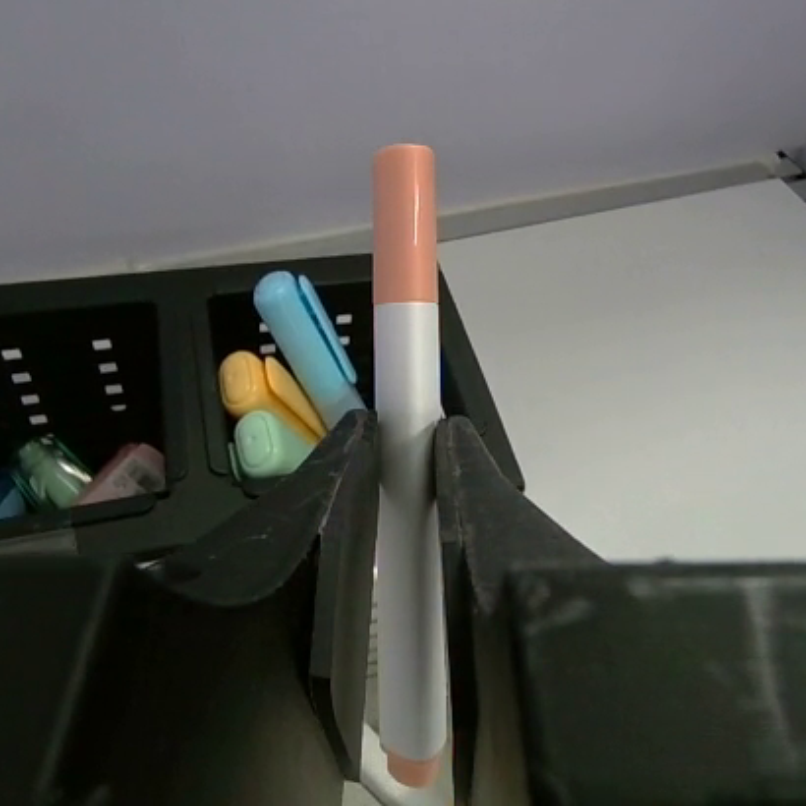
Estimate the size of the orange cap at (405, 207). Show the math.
Actual span ≈ 3.0 cm
Opposite edges: (405, 144), (405, 301)
Apparent span = 301 - 144 = 157 px
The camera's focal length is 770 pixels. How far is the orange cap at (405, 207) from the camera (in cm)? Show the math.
Depth = focal length · actual span / apparent span = 770 · 3.0 / 157 = 14.7 cm
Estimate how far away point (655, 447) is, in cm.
41.7
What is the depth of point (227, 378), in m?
0.245
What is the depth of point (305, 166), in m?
0.471
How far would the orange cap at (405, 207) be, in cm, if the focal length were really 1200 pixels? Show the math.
Depth = focal length · actual span / apparent span = 1200 · 3.0 / 157 = 22.9 cm
